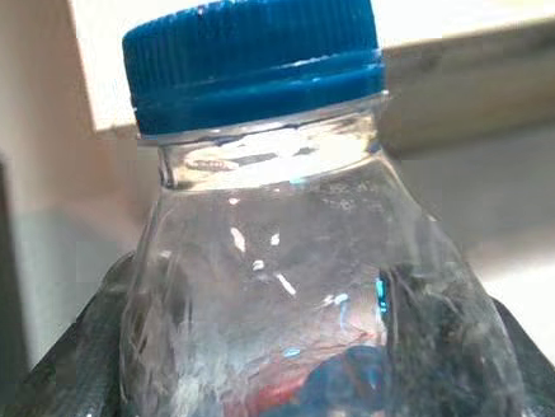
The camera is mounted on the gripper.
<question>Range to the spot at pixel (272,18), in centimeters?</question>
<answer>Roughly 6.1 cm.</answer>
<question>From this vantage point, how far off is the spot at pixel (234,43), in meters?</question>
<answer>Close to 0.061 m.</answer>
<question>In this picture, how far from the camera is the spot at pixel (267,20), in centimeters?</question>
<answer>The camera is 6.1 cm from the spot at pixel (267,20).</answer>
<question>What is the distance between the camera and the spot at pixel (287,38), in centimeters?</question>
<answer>Somewhere near 6.1 cm.</answer>
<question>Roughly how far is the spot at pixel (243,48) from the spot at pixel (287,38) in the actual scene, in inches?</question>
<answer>It's about 0.2 in.</answer>
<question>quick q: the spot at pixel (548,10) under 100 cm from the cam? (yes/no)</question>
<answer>yes</answer>
